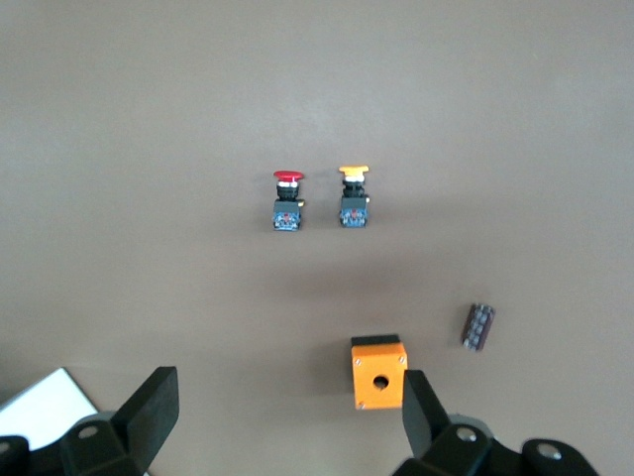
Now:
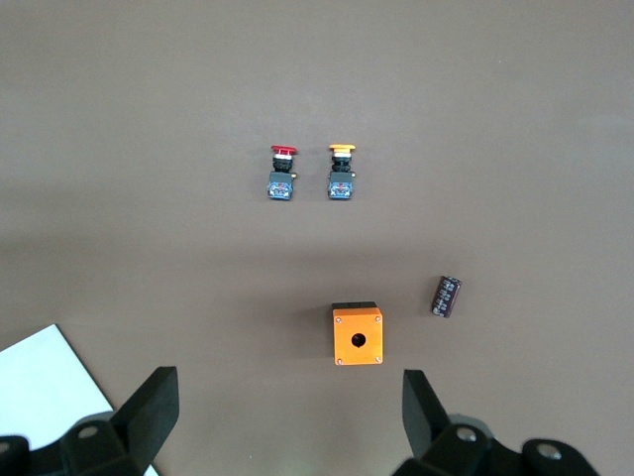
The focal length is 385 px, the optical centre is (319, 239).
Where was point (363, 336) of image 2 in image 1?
[385, 378]
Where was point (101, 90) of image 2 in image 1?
[87, 121]
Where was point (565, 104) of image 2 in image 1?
[617, 101]
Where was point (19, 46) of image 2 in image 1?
out of view
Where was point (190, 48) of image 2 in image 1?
[178, 67]
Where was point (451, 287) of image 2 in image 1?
[483, 316]
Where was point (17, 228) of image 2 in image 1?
[14, 272]
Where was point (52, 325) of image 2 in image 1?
[60, 369]
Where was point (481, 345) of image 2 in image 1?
[520, 377]
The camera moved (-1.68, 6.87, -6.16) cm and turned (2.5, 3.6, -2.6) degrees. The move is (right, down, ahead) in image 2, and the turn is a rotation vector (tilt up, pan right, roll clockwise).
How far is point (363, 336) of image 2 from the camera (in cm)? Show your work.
Same point in image 1: (385, 378)
Lens distortion: small
With the camera's turn undone = (385, 378) rotated by (-2.5, -3.6, 2.6) degrees = (354, 398)
Shift in y = 398 − 336 = 62 px
Pixels from centre = 398 − 239 = 159 px
Depth = (focal length × move down − pixels from centre × move ahead) / shift = (385 × 6.87 − 159 × (-6.16)) / 62 = (2644.95 − (-979.44)) / 62 = 3624.39 / 62 = 58.5 cm
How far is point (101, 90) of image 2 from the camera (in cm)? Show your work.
Same point in image 1: (87, 121)
Lens distortion: small
With the camera's turn undone = (87, 121) rotated by (-2.5, -3.6, 2.6) degrees = (62, 124)
Shift in x = 62 − 101 = -39 px
Pixels from centre = 62 − 319 = -257 px
Depth = (focal length × move right − pixels from centre × move ahead) / shift = (385 × (-1.68) − (-257) × (-6.16)) / (-39) = (-646.8 − 1583.12) / (-39) = -2229.92 / (-39) = 57.2 cm
